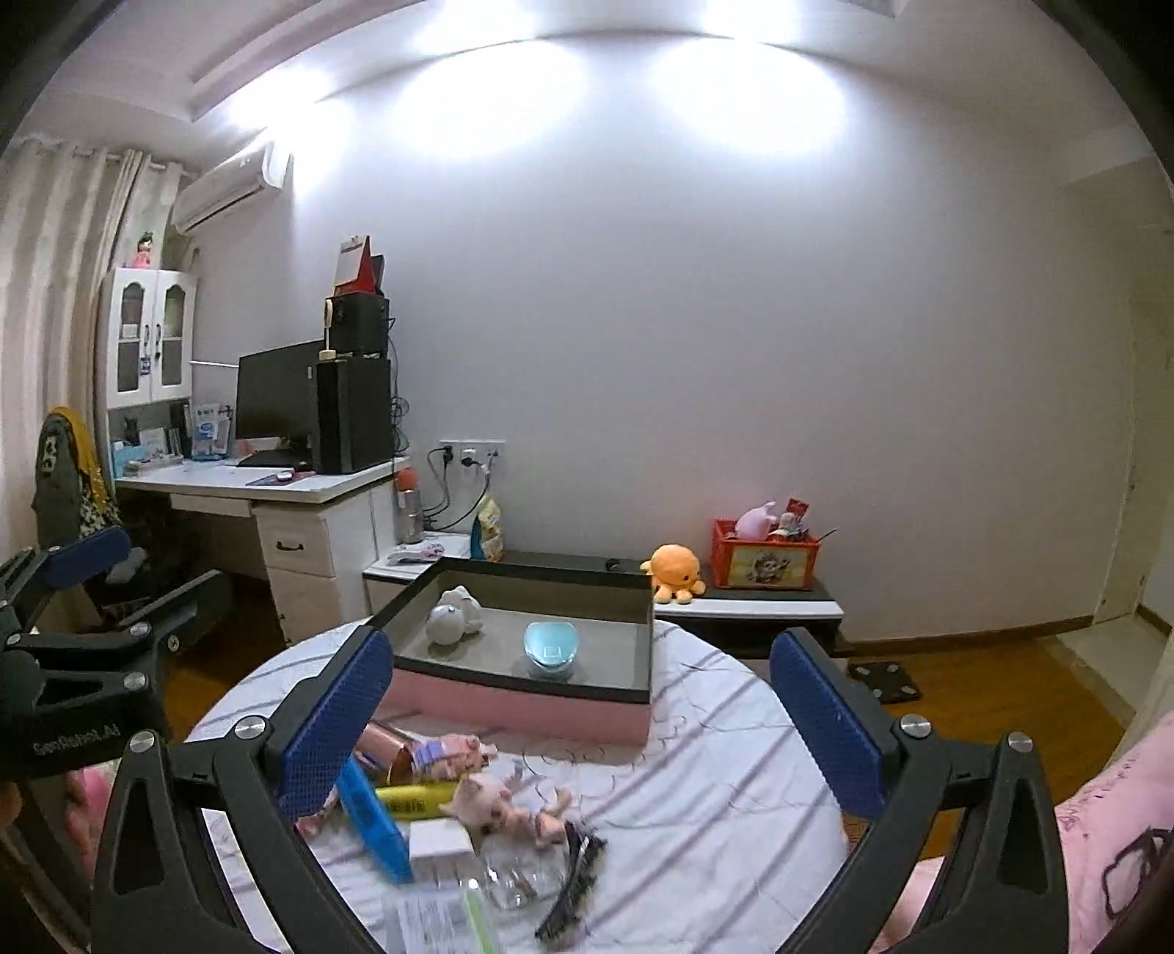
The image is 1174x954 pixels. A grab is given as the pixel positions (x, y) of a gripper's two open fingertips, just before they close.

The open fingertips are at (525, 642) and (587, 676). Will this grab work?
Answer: Yes

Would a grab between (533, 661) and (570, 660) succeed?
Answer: No

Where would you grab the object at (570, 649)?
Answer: [[516, 661], [586, 663]]

